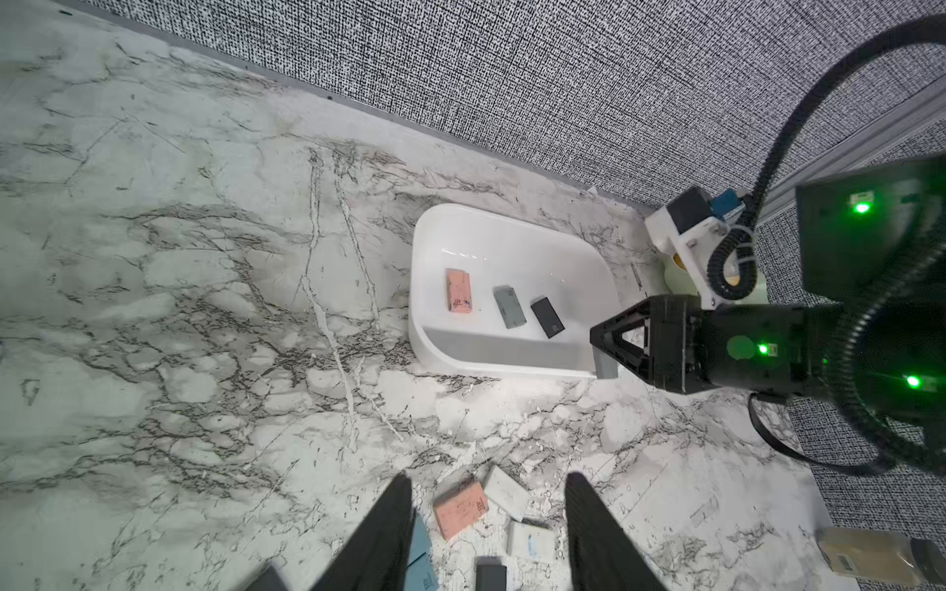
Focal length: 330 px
**What is the forward (approach-axis) distance from the jaw tips to the pink eraser at (458,511)?**
around 10.9 cm

**Before approaching the pink eraser at (458,511), how far must I move horizontally and vertically to be lined up?**
2.1 cm left, then 18.2 cm down

**Given the gripper's current pointing direction, how far ahead of the fingertips is the black eraser at (540,306)?**
around 29.1 cm

**Left or right of the claw is the black eraser at (540,306)?**
right

